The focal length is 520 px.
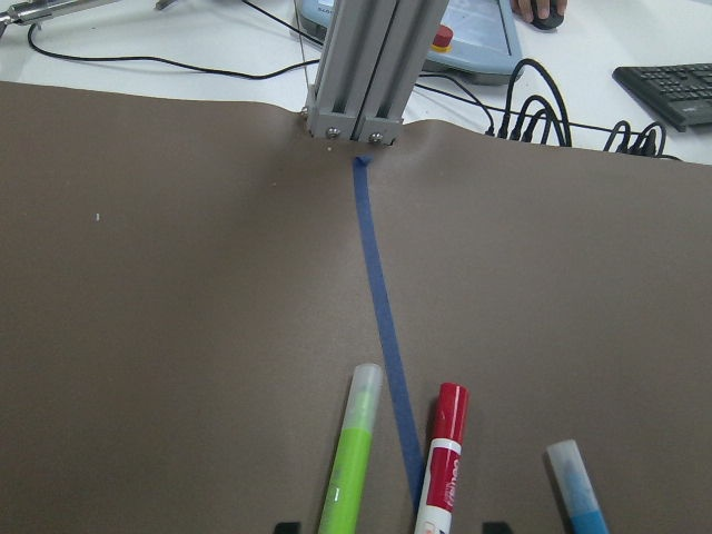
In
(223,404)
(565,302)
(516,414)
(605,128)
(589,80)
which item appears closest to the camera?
(223,404)

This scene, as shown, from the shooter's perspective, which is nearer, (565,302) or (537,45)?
(565,302)

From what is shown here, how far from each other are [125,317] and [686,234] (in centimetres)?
43.9

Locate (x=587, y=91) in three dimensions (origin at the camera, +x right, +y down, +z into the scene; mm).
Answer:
(343, -262, 762)

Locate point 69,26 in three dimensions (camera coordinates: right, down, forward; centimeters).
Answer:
(-30.5, -25.9, 54.8)

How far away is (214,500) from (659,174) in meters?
0.470

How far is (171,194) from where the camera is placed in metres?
0.318

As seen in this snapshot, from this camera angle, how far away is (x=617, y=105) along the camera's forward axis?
0.763m

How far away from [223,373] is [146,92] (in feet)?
1.234

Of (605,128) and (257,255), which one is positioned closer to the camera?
(257,255)

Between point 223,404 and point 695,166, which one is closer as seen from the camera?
point 223,404

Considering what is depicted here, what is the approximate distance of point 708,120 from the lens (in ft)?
2.513

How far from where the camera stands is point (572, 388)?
12.31 inches

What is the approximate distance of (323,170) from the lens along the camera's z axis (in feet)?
1.197

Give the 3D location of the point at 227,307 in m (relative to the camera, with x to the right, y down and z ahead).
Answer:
(-0.070, 0.021, 0.283)

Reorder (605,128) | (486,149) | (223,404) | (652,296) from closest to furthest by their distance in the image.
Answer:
(223,404) < (652,296) < (486,149) < (605,128)

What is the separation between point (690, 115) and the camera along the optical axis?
0.745 m

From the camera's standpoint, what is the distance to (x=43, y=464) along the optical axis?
0.217 m

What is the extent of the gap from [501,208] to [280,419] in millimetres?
235

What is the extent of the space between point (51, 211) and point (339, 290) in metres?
0.168

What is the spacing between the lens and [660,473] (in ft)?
0.964

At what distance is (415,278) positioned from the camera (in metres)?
0.330

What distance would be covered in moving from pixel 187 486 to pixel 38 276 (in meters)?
0.134
